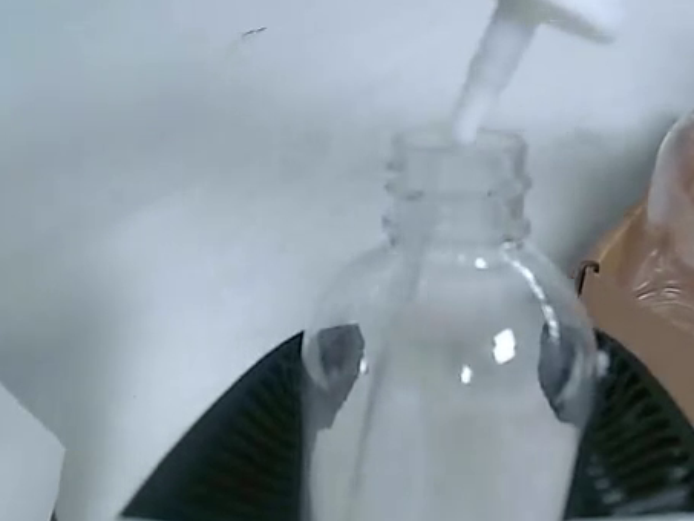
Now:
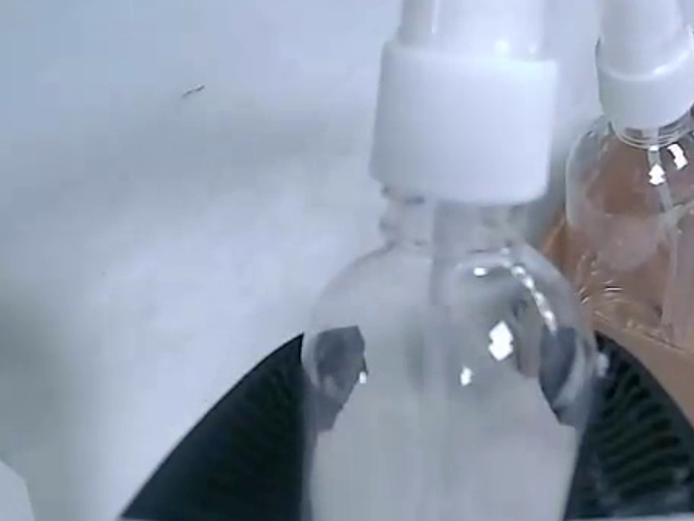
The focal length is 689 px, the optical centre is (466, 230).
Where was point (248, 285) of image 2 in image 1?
[294, 230]
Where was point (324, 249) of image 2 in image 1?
[374, 204]
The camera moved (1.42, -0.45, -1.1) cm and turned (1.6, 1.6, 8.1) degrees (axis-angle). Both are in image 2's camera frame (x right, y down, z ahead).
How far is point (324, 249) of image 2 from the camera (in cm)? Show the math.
In image 1: (374, 204)
Lens distortion: small
Without the rotation = (374, 204) rotated by (-1.6, -1.6, -8.1) degrees = (353, 238)
Disparity in x = 353 - 324 = 29 px
Pixels from centre = 353 - 466 = -113 px
Depth = (focal length · move right - pixels from centre · move ahead) / disparity = (689 · 1.42 - (-113) · (-1.1)) / 29 = (978.38 - 124.3) / 29 = 854.08 / 29 = 29.5 cm
